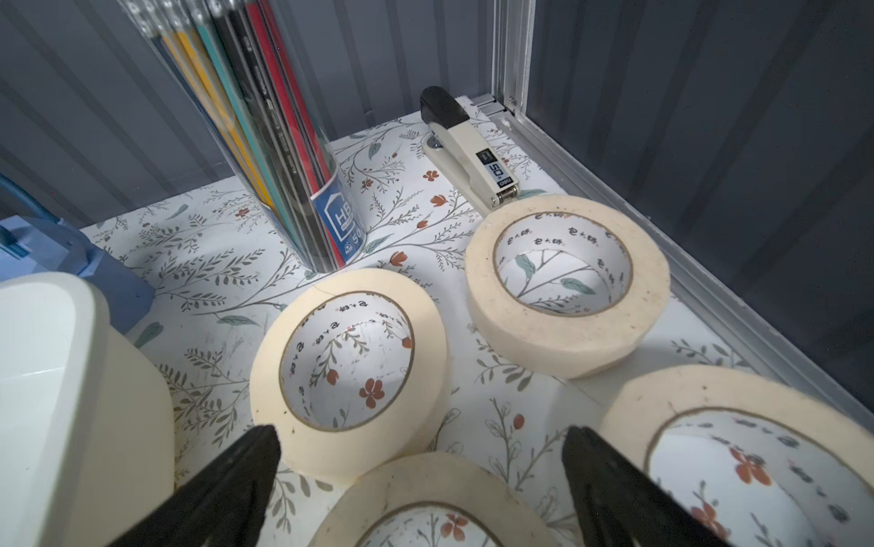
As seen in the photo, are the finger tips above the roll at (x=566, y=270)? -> No
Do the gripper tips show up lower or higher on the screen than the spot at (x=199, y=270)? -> Lower
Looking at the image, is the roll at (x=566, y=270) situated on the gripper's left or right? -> Right
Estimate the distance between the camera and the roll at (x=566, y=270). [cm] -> 23.4 cm
